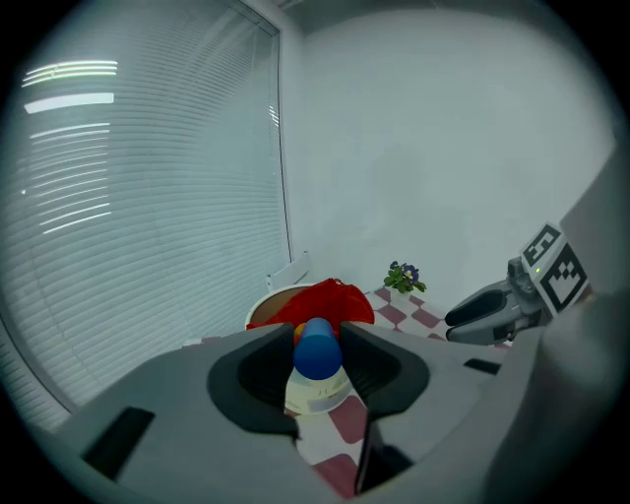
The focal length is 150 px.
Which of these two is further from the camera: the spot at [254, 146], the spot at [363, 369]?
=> Looks like the spot at [254, 146].
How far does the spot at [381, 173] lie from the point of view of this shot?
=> I'd estimate 70.1 cm.
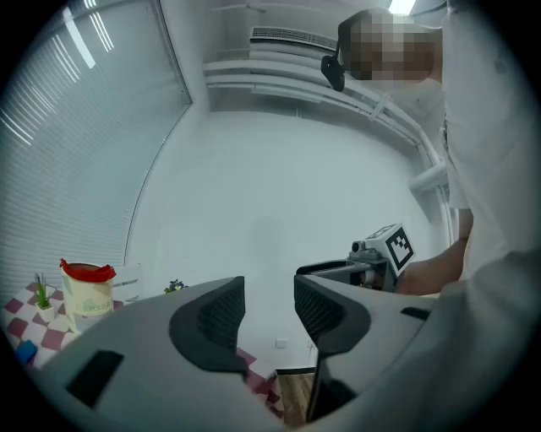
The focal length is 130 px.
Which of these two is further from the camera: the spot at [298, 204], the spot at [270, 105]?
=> Looks like the spot at [270, 105].
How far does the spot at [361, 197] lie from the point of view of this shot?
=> I'd estimate 110.7 cm.
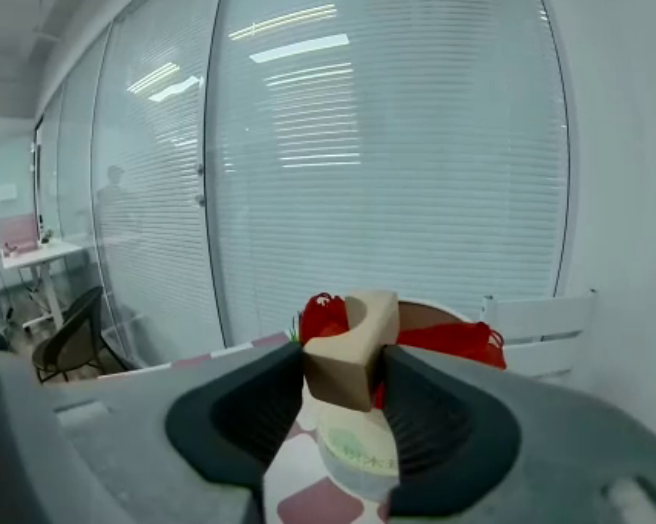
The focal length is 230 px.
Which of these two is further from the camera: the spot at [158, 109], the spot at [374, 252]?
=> Looks like the spot at [158, 109].
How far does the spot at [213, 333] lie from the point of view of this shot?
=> I'd estimate 91.2 cm.
